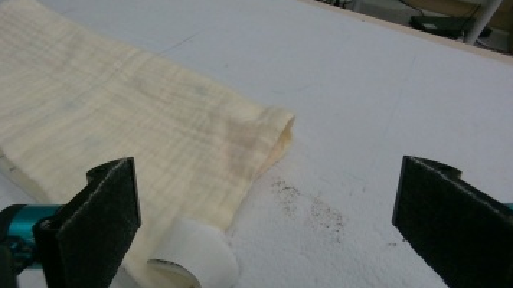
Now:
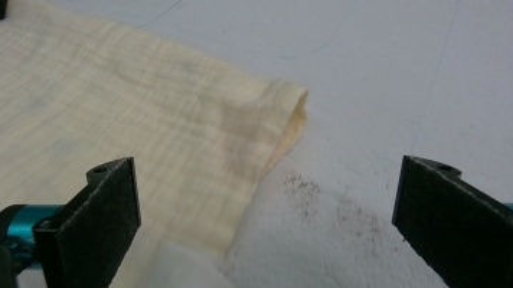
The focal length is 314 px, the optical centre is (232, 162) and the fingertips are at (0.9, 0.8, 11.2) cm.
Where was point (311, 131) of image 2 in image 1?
[295, 149]
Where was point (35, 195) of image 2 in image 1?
[71, 177]
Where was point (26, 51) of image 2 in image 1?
[58, 61]
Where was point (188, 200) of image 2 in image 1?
[197, 190]
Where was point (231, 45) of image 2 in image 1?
[234, 76]
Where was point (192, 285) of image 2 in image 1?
[203, 246]
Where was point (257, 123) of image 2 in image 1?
[255, 136]
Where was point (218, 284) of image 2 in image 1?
[221, 249]
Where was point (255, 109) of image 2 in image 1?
[253, 126]
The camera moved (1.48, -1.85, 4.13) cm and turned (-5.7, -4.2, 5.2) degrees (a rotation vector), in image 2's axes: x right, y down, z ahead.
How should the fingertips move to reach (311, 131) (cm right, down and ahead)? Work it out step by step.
Same point in image 1: (295, 149)
Lens distortion: small
With the camera's turn undone = (295, 149) rotated by (5.7, 4.2, -5.2) degrees = (317, 110)
Disparity in y = 110 − 131 = -21 px
Pixels from centre = 110 − 162 = -52 px
Depth = (focal length × move down − pixels from centre × move ahead) / disparity = (314 × (-1.85) − (-52) × 4.13) / (-21) = (-580.9 − (-214.76)) / (-21) = -366.14 / (-21) = 17.4 cm
Right of the camera = (x − centre x) × depth / focal length = (311 − 232) × 17.4 / 314 = 4.4 cm
Down from the camera = (y − centre y) × depth / focal length = (131 − 162) × 17.4 / 314 = -1.7 cm
From the fingertips = (right, down, depth) − fingertips = (4.4, -1.7, 17.4) − (0.9, 0.8, 11.2) = (3.5, -2.5, 6.2) cm
Would the fingertips close on that exact spot? no
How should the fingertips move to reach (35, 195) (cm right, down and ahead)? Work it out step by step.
Same point in image 1: (71, 177)
Lens distortion: small
With the camera's turn undone = (71, 177) rotated by (5.7, 4.2, -5.2) degrees = (100, 159)
Disparity in x = 100 − 35 = 65 px
Pixels from centre = 100 − 232 = -132 px
Depth = (focal length × move right − pixels from centre × move ahead) / disparity = (314 × 1.48 − (-132) × 4.13) / 65 = (464.72 − (-545.16)) / 65 = 1009.88 / 65 = 15.5 cm
Right of the camera = (x − centre x) × depth / focal length = (35 − 232) × 15.5 / 314 = -9.7 cm
Down from the camera = (y − centre y) × depth / focal length = (195 − 162) × 15.5 / 314 = 1.6 cm
From the fingertips = (right, down, depth) − fingertips = (-9.7, 1.6, 15.5) − (0.9, 0.8, 11.2) = (-10.6, 0.8, 4.3) cm
Would the fingertips close on that exact spot? no
